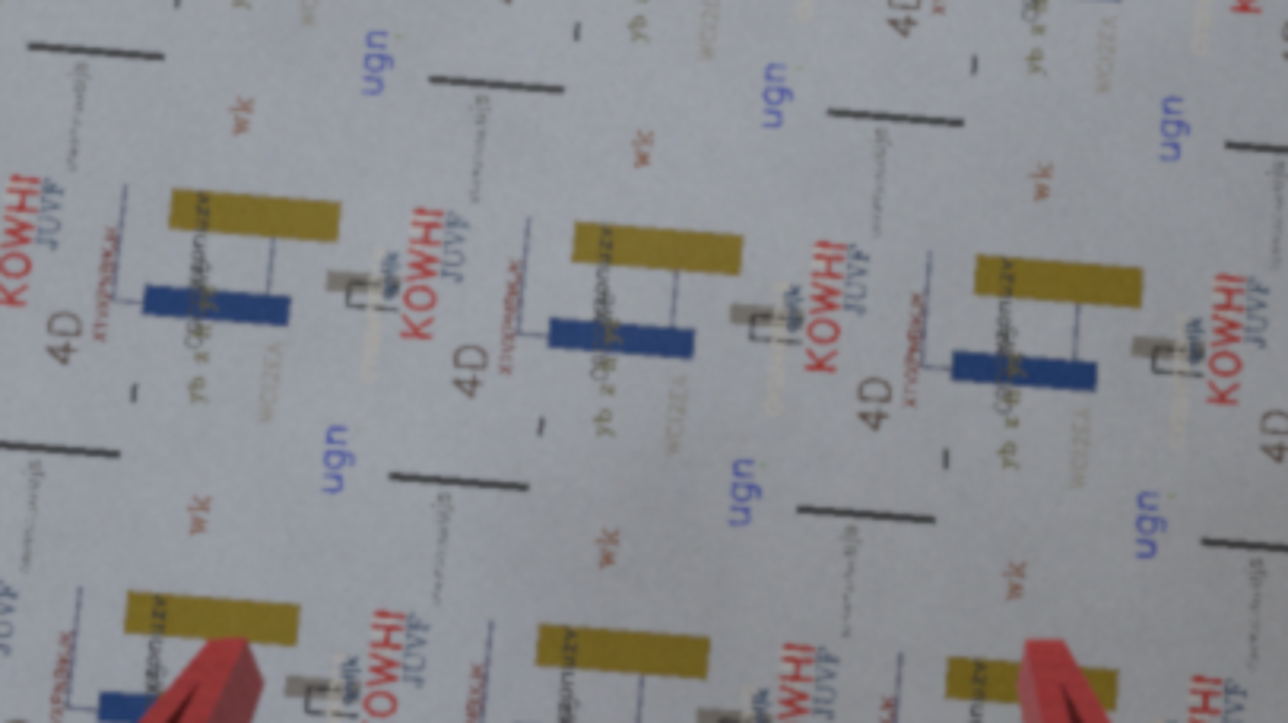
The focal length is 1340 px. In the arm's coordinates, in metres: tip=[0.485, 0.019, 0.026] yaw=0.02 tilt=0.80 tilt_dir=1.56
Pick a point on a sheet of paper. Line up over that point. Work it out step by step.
Sheet of paper: at (686, 508)
Going straight down, the gripper lands at: (660, 653)
Gap right in the picture ≈ 0.003 m
Gap up in the picture ≈ 0.020 m
Picture right, in the arm's axes = (cos(yaw), sin(yaw)) = (cos(0.02), sin(0.02)) = (1.000, 0.020)
Picture up, in the arm's axes = (-sin(yaw), cos(yaw)) = (-0.020, 1.000)
Move = gap right · picture right + gap up · picture up = 0.003 · (1.000, 0.020) + 0.020 · (-0.020, 1.000) = (0.003, 0.020) m
Goal = tip + move = (0.485, 0.019) + (0.003, 0.020) = (0.488, 0.039) m
Length of the move = √(0.003² + 0.020²) = 0.02022 m
Already lined up (within 0.02 m)? 0.02022 ≥ 0.02, so no
